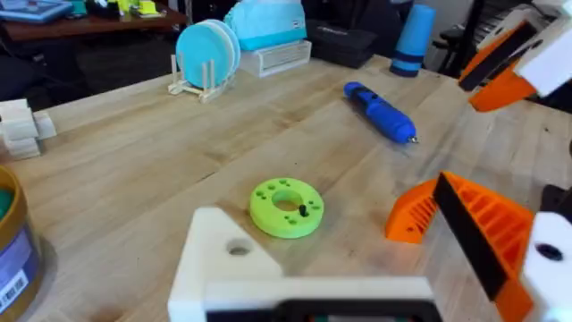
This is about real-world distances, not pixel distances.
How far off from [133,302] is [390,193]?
33.4cm

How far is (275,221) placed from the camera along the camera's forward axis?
0.361 meters

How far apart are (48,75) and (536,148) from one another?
1631mm

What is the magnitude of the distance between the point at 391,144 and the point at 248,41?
14.64 inches

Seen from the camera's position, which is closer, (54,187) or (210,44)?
(54,187)

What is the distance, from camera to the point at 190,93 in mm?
633

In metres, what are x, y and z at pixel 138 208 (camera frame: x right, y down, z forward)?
(-0.169, 0.052, 0.378)

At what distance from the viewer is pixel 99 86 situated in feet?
8.086

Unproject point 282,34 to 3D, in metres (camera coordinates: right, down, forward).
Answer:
(-0.002, -0.301, 0.757)

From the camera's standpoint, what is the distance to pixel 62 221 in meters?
0.352

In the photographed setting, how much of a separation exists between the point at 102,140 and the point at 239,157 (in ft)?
0.670

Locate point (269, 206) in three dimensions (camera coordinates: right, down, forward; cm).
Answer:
(-1.6, 4.9, 37.8)

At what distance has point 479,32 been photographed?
5.562 ft

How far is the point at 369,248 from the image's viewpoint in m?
0.367

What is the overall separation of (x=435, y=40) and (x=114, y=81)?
7.548 ft

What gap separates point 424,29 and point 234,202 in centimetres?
65.6

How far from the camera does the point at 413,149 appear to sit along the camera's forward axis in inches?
21.68

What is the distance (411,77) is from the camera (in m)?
0.841

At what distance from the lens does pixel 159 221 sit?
0.366 metres

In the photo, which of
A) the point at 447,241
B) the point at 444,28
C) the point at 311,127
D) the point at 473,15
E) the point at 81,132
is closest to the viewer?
the point at 447,241

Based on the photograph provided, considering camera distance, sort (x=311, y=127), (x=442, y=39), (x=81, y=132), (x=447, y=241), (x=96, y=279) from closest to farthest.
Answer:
(x=96, y=279) → (x=447, y=241) → (x=81, y=132) → (x=311, y=127) → (x=442, y=39)

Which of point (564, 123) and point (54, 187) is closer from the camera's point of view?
point (54, 187)

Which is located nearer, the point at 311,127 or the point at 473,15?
the point at 311,127
